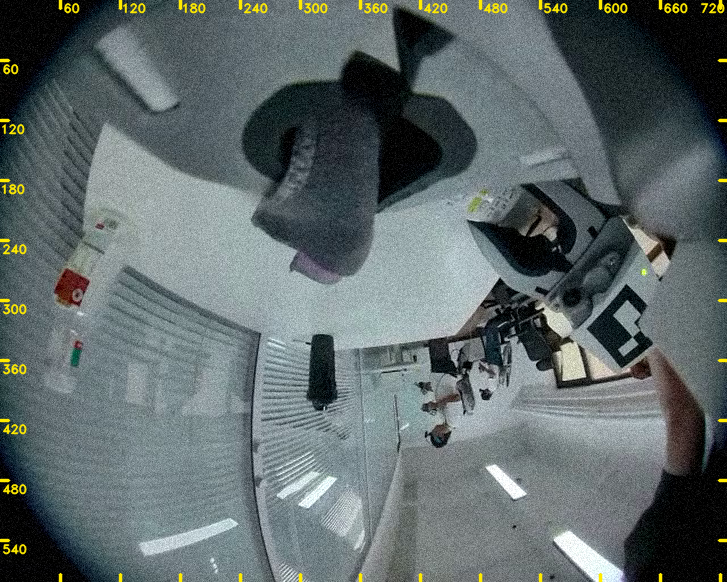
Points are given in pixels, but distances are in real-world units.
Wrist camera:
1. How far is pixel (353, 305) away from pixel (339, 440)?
~911 mm
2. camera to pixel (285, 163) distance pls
Approximately 64 mm.
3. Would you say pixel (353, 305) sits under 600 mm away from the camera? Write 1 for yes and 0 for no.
1
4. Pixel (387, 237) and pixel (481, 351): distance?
About 4247 mm, straight-line.
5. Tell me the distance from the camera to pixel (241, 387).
370 mm or so.
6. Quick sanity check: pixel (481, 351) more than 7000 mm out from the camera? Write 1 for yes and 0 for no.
0
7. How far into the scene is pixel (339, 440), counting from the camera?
It's roughly 780 mm from the lens.
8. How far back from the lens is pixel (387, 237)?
It's 185 mm away.
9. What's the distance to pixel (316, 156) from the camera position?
69 mm or so.
